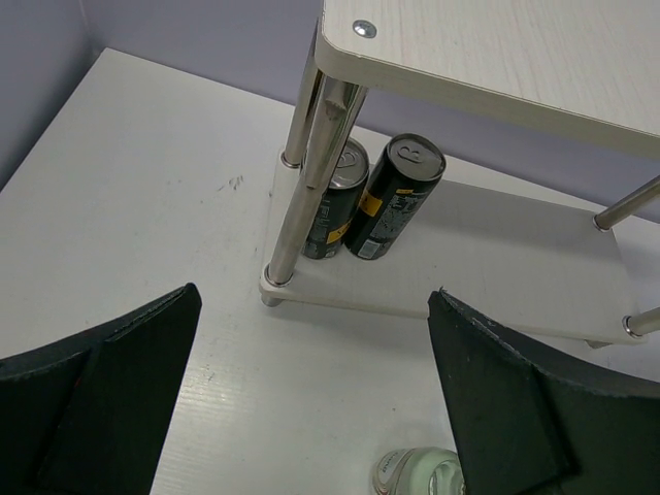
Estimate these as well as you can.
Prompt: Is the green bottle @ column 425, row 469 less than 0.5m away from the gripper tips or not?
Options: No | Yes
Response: Yes

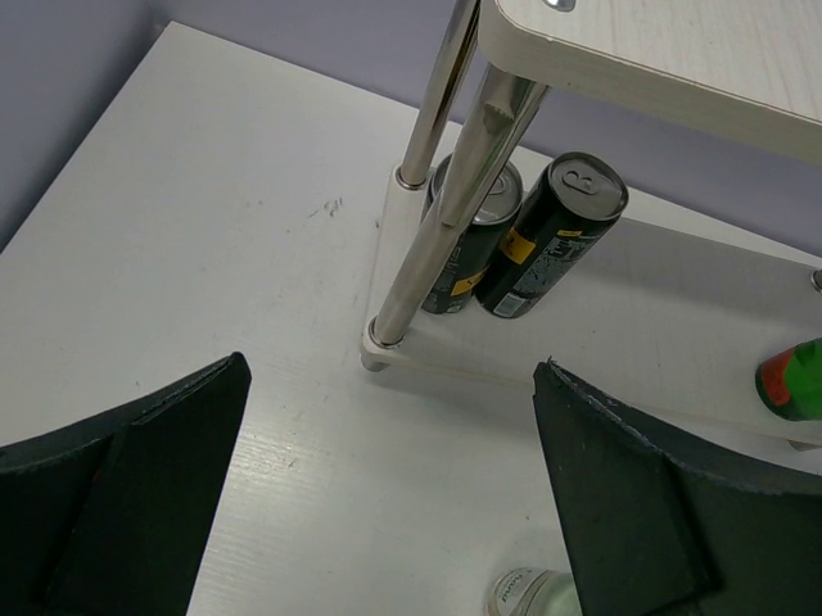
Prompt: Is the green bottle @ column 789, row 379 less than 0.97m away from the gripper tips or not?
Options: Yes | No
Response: Yes

